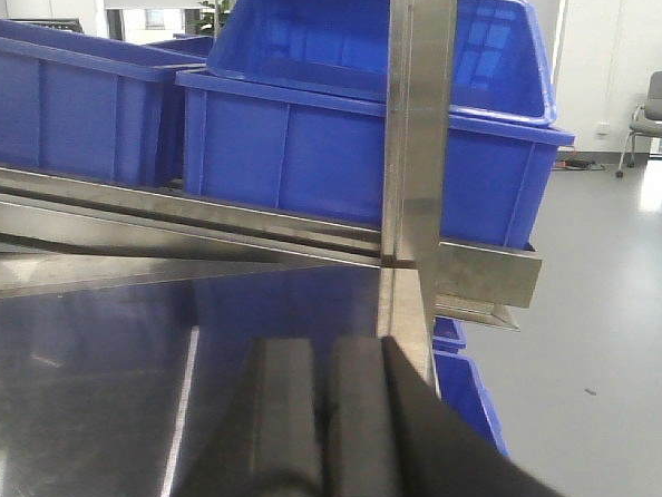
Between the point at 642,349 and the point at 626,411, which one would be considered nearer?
the point at 626,411

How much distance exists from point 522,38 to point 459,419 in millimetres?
790

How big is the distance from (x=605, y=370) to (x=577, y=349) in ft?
0.41

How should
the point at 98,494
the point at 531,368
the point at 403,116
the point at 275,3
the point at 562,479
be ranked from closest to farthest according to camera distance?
1. the point at 98,494
2. the point at 403,116
3. the point at 275,3
4. the point at 562,479
5. the point at 531,368

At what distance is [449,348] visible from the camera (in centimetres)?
115.5

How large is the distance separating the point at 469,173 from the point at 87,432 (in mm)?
461

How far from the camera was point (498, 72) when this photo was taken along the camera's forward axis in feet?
2.81

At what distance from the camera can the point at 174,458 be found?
315 mm

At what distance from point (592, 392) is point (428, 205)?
1.23m

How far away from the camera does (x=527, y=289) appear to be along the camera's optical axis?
63.5 cm

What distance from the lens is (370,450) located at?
86 mm

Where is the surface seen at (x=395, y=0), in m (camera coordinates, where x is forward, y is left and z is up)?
(0.505, -0.059, 0.229)

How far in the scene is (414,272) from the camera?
0.57 metres

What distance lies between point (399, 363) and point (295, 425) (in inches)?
1.12

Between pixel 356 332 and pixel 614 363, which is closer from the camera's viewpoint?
pixel 356 332

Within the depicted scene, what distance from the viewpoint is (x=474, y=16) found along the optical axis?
820 millimetres

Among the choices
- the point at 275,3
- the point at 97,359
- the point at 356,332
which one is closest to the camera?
the point at 97,359

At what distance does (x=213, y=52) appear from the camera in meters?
0.64

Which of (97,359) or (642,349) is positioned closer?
(97,359)

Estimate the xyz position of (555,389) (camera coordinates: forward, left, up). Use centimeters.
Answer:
(156.0, -61.7, -38.7)

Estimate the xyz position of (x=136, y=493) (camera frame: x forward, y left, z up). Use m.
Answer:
(0.290, 0.100, -0.125)

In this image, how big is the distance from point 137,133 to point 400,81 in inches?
12.51

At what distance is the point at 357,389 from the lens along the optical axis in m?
0.10
